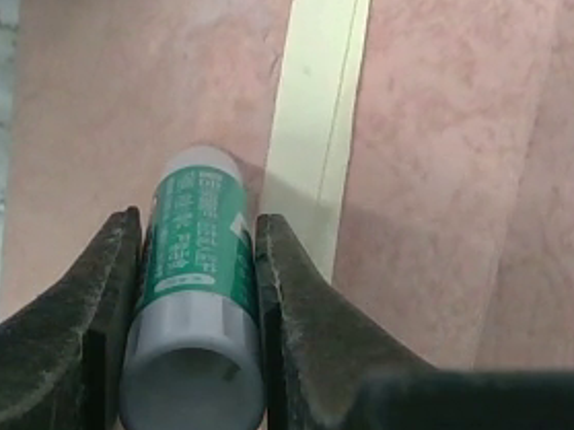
What distance separates pixel (42,396) from the camera?
A) 2.8 in B) 0.9 in C) 1.6 in D) 0.5 in
Answer: A)
Is pixel (214,15) more in the foreground than pixel (155,297)?
A) Yes B) No
Answer: B)
Estimate how far from the lens pixel (214,422) is.
A) 2.3 in B) 4.4 in
Answer: B)
